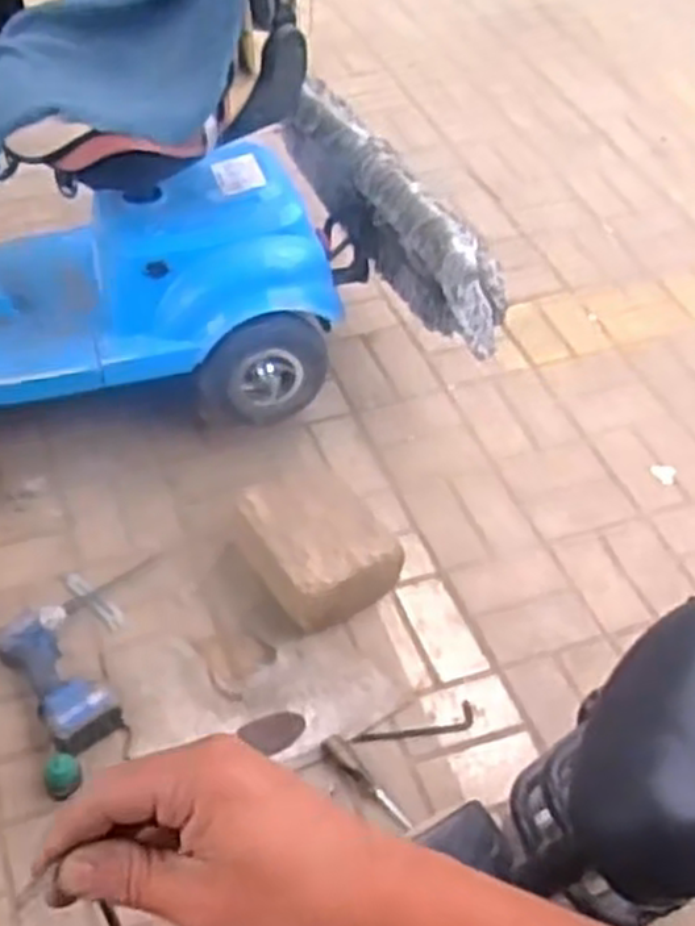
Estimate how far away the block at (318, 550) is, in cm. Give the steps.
Edges: (264, 482), (362, 609)
True size ≈ 25.1 cm
Size in pixels = √((362 − 264)² + (609 − 482)²) = 160 px
Focal length ≈ 1000 px
Distance = focal length × true size / size in pixels = 1000 × 25.1 / 160 = 156.9 cm
